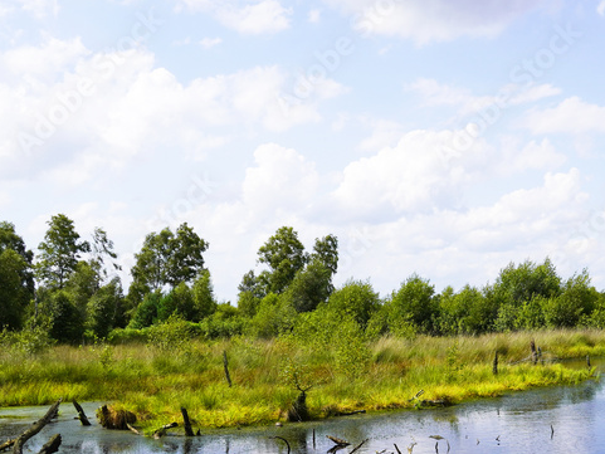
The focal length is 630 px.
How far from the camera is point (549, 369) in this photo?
76.0 feet

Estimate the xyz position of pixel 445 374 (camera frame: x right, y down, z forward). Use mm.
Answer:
(5075, 5227, 21458)

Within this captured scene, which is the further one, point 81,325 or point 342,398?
point 81,325

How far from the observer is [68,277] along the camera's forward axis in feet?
216

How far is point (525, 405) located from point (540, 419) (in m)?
2.47

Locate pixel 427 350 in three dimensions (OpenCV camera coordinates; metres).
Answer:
(5.27, 5.23, 25.84)

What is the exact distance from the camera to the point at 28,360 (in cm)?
2364

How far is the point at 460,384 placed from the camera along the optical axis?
2034cm

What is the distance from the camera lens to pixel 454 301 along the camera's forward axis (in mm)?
46648

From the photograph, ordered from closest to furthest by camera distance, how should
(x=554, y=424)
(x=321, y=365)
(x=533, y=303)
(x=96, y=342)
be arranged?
(x=554, y=424) → (x=321, y=365) → (x=96, y=342) → (x=533, y=303)

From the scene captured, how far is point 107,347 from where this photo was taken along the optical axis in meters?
26.0

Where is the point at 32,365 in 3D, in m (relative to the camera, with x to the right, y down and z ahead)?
(-8.95, 4.84, 23.18)

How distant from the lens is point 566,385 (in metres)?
21.4

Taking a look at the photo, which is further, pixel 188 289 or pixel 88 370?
pixel 188 289

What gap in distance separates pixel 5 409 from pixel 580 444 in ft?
51.5

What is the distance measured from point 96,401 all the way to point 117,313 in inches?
1615

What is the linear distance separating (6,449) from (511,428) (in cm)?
1057

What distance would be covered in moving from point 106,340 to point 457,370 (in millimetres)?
25854

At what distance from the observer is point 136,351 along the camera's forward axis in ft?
89.8

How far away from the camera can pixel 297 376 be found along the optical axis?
18.8m

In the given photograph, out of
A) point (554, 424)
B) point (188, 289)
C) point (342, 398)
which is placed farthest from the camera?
point (188, 289)

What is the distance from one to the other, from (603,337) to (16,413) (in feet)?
99.7
